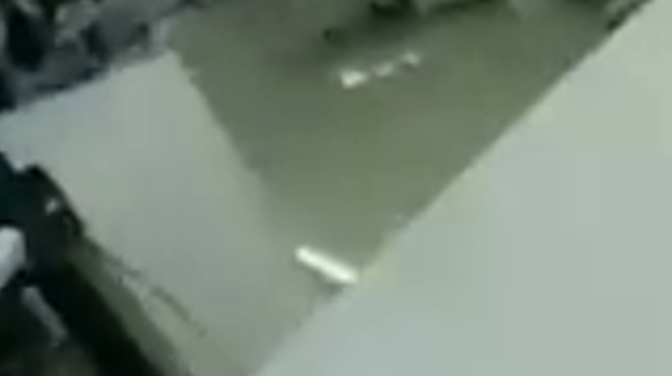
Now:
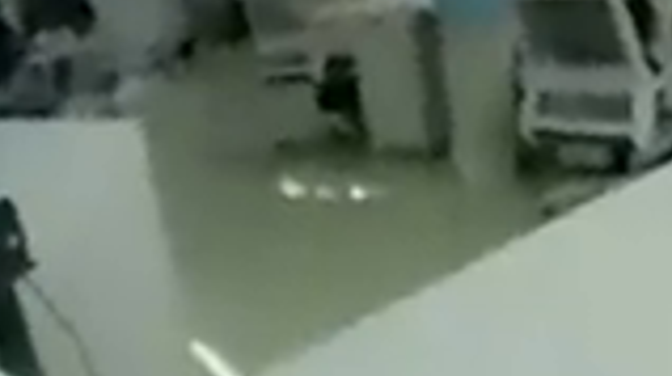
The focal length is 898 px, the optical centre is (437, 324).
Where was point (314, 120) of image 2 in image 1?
[352, 2]
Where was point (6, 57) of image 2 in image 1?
[34, 43]
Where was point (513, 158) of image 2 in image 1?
out of view
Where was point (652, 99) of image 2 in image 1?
out of view
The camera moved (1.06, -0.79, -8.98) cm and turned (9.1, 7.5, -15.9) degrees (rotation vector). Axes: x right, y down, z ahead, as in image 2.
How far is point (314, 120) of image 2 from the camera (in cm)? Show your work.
Same point in image 1: (352, 2)
Lens distortion: too large to triangulate
Depth by eye ~ 494.8 cm
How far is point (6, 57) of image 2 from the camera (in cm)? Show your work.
Same point in image 1: (34, 43)
Lens distortion: too large to triangulate
Depth by eye ~ 473.3 cm
